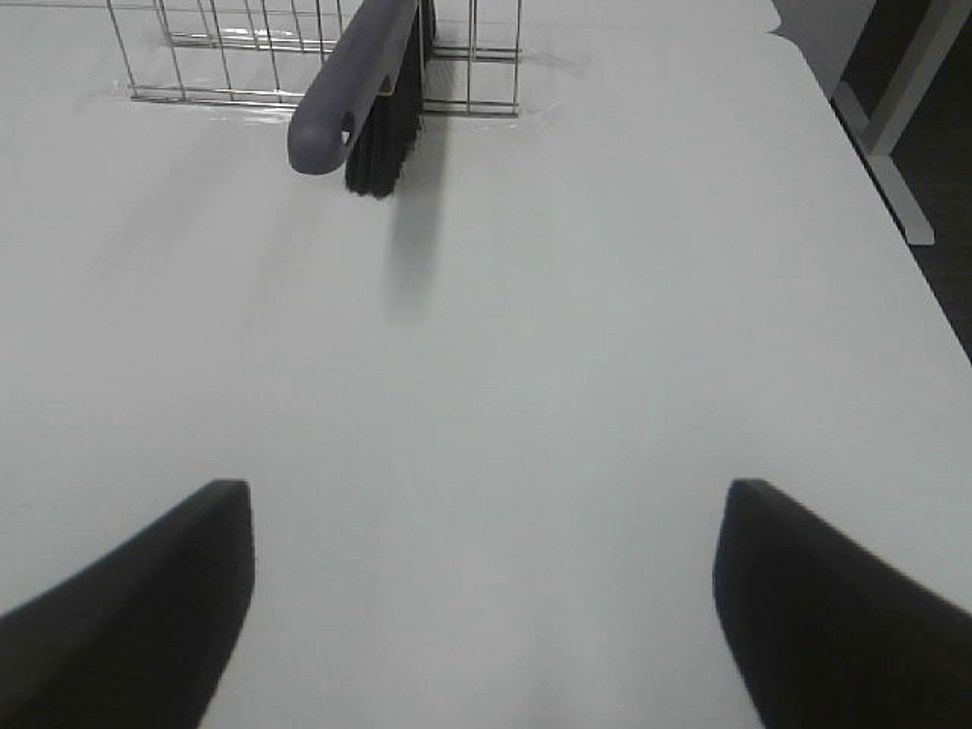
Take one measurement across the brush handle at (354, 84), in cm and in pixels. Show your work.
Physical size ≈ 3.0 cm
Edge pixels: (324, 65), (374, 97)
Apparent size = √((374 − 324)² + (97 − 65)²) = 59 px
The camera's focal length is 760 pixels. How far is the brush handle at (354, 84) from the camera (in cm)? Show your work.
Depth = focal length × physical size ÷ apparent size = 760 × 3.0 ÷ 59 = 38.6 cm
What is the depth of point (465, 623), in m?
0.341
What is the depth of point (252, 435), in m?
0.399
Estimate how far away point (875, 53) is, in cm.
219.0
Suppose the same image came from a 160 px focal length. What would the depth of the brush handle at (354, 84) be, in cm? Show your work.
Depth = focal length × physical size ÷ apparent size = 160 × 3.0 ÷ 59 = 8.1 cm
